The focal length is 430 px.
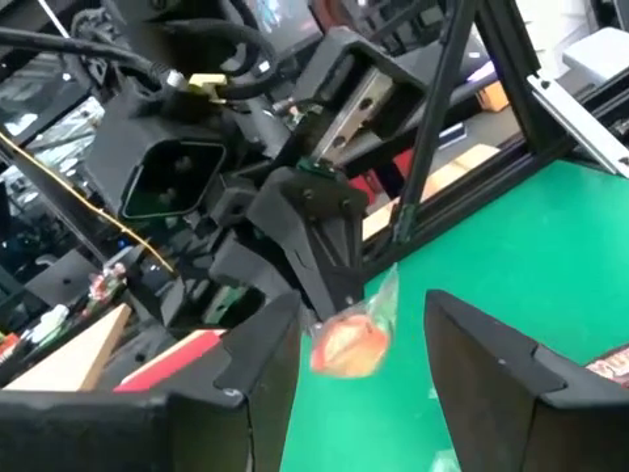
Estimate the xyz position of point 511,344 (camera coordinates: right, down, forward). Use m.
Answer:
(0.035, 0.019, 0.075)

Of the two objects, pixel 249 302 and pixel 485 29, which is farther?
pixel 485 29

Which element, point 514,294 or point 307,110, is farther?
point 514,294

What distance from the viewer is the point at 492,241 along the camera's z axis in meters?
0.459

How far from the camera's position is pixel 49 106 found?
2.832 meters

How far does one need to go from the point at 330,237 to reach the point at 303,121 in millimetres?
52

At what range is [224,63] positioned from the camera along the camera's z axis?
8.64 inches

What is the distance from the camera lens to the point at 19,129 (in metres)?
2.816

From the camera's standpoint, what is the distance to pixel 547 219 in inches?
17.24

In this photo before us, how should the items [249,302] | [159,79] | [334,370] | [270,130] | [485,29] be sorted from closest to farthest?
[334,370]
[159,79]
[270,130]
[249,302]
[485,29]

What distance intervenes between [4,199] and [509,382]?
3626 millimetres

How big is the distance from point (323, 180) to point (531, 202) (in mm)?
377

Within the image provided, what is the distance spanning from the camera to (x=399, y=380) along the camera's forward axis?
0.378 m

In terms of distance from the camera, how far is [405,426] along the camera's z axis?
0.336 m

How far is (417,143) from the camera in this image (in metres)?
0.501

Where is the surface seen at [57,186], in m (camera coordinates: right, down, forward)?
(-1.828, -0.349, 2.974)

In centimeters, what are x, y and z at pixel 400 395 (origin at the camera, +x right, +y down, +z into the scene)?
(7.4, 13.7, 36.4)

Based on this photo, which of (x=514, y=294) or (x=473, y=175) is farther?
(x=473, y=175)

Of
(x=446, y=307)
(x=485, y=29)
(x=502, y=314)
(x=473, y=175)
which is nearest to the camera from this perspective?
(x=446, y=307)

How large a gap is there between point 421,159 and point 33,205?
3.269 meters

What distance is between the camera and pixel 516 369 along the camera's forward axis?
0.065 meters

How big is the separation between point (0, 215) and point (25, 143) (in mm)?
553

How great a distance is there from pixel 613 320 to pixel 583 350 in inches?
1.30
